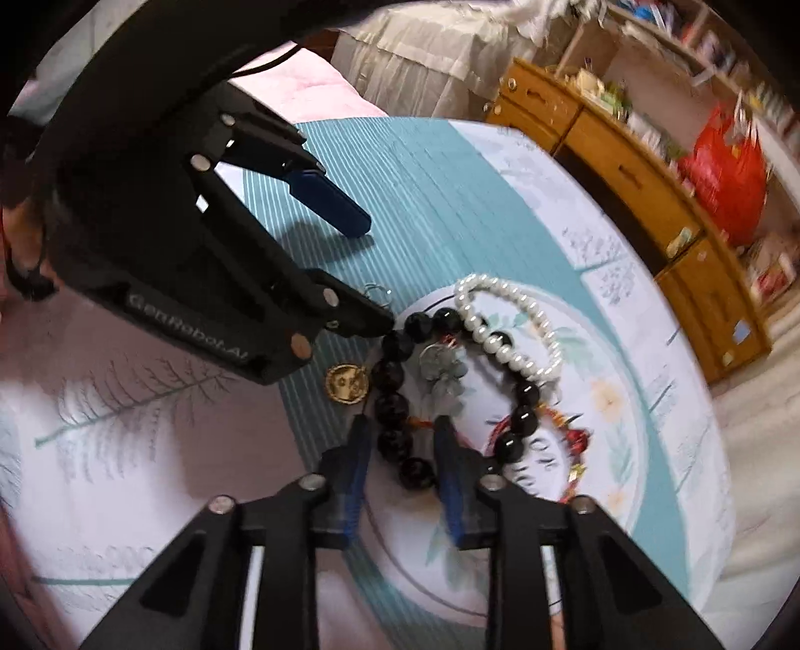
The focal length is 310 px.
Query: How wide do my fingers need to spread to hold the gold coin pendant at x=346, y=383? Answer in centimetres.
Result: about 2.0 centimetres
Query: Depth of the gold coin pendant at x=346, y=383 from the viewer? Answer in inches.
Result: about 5.4 inches
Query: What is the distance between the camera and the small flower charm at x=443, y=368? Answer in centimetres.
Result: about 14.7 centimetres
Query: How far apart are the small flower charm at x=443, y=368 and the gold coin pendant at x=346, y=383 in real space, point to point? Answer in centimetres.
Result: about 4.7 centimetres
